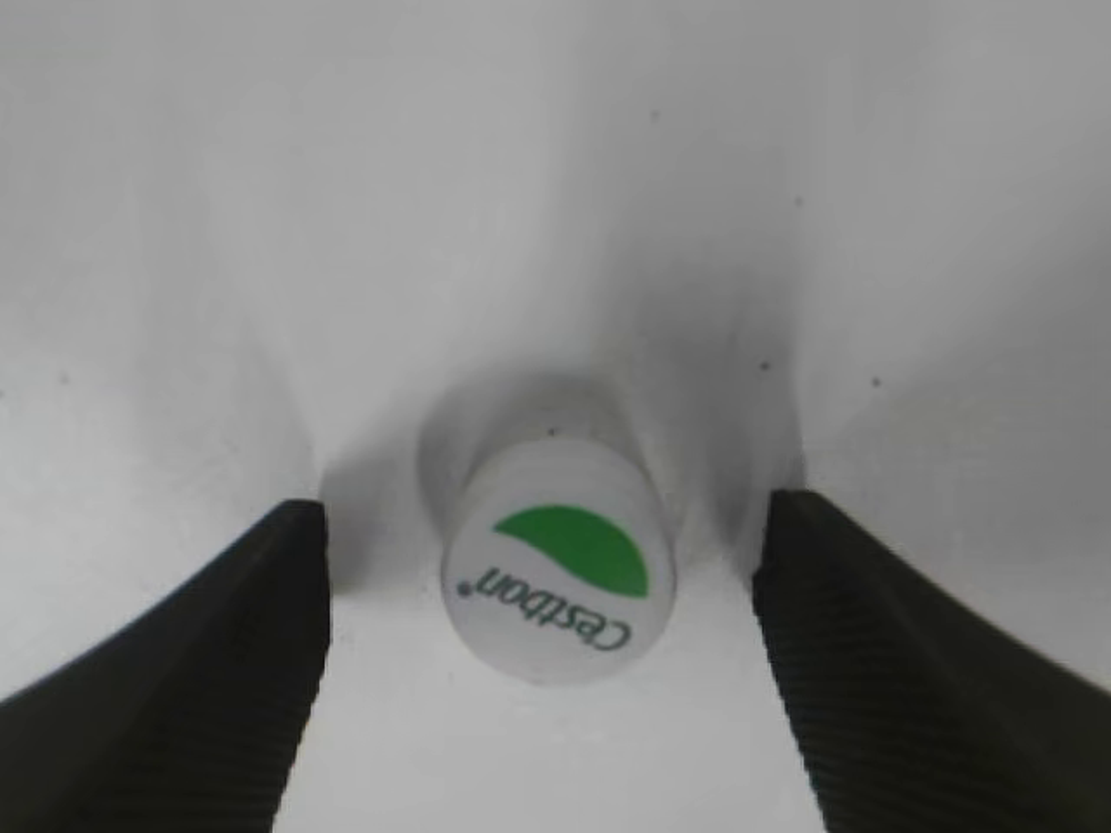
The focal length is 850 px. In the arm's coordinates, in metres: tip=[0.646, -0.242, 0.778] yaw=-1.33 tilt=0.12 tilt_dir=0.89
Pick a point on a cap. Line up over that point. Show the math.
Cap: at (552, 559)
Going straight down, the gripper lands at: (551, 563)
Gap right in the image ≈ 0.001 m
Gap up in the image ≈ 0.014 m
Image right, in the arm's axes = (cos(yaw), sin(yaw)) = (cos(-1.33), sin(-1.33)) = (0.238, -0.971)
Image up, in the arm's axes = (-sin(yaw), cos(yaw)) = (0.971, 0.238)
Move = gap right * image right + gap up * image up = 0.001 * (0.238, -0.971) + 0.014 * (0.971, 0.238) = (0.014, 0.002) m
Goal = tip + move = (0.646, -0.242) + (0.014, 0.002) = (0.660, -0.240) m
Length of the move = sqrt(0.014^2 + 0.002^2) = 0.014 m
Lined up to begin with (within 0.02 m)? 0.014 < 0.02, so yes
